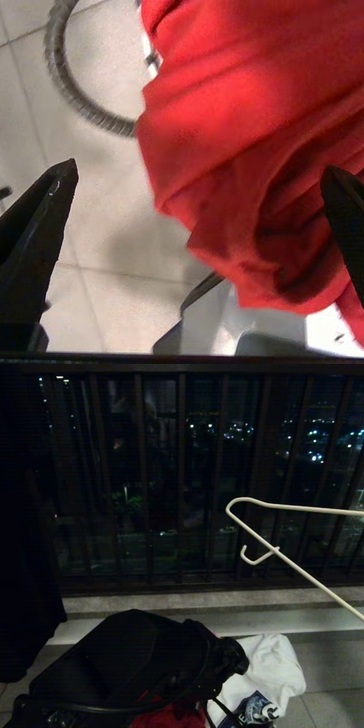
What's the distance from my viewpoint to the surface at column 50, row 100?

About 79.6cm.

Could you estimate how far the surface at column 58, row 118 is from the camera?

About 80.2cm.

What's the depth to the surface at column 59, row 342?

About 114.7cm.

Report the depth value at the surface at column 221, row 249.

About 17.4cm.

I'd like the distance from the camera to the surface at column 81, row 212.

About 87.0cm.

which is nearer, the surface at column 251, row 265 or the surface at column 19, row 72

The surface at column 251, row 265.

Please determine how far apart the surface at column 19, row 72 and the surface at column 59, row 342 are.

About 90.9cm.

